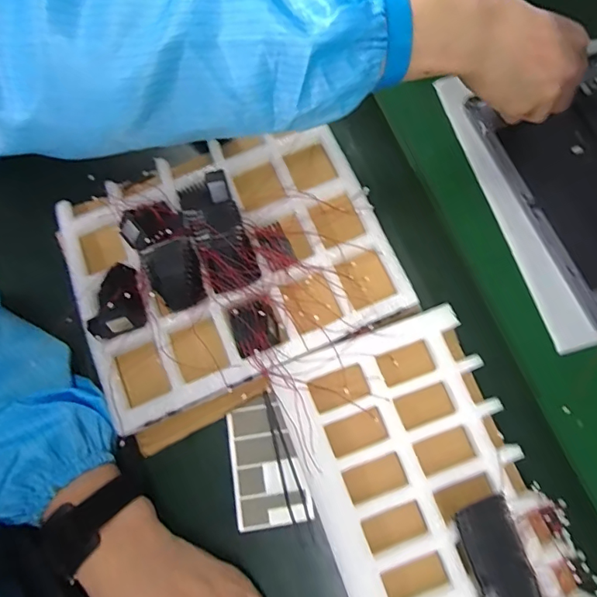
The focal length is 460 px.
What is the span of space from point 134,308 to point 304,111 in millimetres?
191

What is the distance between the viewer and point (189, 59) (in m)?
0.258

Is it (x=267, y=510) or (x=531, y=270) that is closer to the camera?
(x=267, y=510)

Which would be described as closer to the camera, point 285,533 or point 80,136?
point 80,136

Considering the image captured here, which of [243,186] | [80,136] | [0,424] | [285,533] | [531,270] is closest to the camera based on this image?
[80,136]

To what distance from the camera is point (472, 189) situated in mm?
428

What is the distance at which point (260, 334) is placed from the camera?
349 millimetres

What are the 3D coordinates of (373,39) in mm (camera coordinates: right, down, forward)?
(47, -164, 292)

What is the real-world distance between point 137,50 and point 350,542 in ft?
1.100

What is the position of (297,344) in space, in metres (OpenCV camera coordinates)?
(-0.001, 0.036, 0.356)

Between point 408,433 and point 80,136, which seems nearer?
point 80,136

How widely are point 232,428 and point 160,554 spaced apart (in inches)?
3.89

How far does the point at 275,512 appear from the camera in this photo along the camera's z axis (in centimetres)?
34.6

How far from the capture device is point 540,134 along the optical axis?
446 mm

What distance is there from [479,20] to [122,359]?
0.361 meters

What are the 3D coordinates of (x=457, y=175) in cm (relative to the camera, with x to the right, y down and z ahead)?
(14.9, -11.5, 43.0)

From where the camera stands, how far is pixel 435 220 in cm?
44.3

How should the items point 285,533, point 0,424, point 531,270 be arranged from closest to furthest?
1. point 0,424
2. point 285,533
3. point 531,270

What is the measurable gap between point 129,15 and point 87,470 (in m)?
0.285

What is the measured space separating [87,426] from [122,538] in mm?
81

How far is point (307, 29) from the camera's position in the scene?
26.2 centimetres

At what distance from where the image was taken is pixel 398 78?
32.4 cm

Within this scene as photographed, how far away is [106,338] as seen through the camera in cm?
36.1
